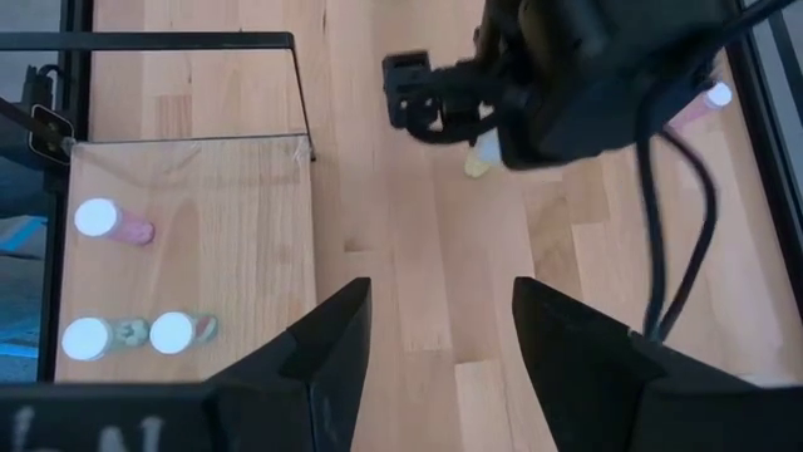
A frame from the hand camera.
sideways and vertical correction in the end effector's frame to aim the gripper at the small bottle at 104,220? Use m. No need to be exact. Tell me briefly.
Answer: Shift 0.21 m left and 0.04 m down.
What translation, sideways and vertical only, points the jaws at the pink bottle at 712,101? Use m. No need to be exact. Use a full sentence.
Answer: Before approaching the pink bottle at 712,101, the arm must first move 0.30 m right and 0.03 m up.
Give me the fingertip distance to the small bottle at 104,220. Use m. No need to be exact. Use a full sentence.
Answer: The small bottle at 104,220 lies roughly 0.27 m from the fingertips.
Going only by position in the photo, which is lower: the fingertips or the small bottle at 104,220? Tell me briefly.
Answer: In the photo, the fingertips appear lower than the small bottle at 104,220.
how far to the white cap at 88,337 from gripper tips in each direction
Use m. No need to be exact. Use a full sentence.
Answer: To touch the white cap at 88,337, the robot must shift its gripper 0.21 m left, 0.10 m down and 0.12 m forward.
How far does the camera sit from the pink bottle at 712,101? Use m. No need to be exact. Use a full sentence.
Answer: Along the camera's viewing axis, the pink bottle at 712,101 is 0.40 m out.
